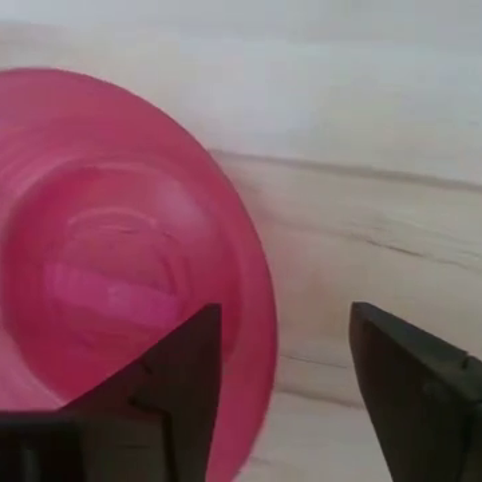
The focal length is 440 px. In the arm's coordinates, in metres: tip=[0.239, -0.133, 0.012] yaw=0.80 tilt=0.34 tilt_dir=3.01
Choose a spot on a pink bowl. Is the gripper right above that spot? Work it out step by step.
Pink bowl: pixel (44, 255)
Spot straight below the gripper: (296, 294)
Error right in the image: about -0.086 m
Error up in the image: about 0.011 m
Image right, in the arm's axes = (cos(yaw), sin(yaw)) = (cos(0.80), sin(0.80)) = (0.697, 0.717)
Image up, in the arm's axes = (-sin(yaw), cos(yaw)) = (-0.717, 0.697)
Move = error right * image right + error up * image up = -0.086 * (0.697, 0.717) + 0.011 * (-0.717, 0.697) = (-0.068, -0.054) m
New position = tip + move = (0.239, -0.133) + (-0.068, -0.054) = (0.171, -0.187) m
Distance to move = sqrt((-0.068)^2 + (-0.054)^2) = 0.087 m
Lined up (within 0.02 m)? 0.087 >= 0.02, so no
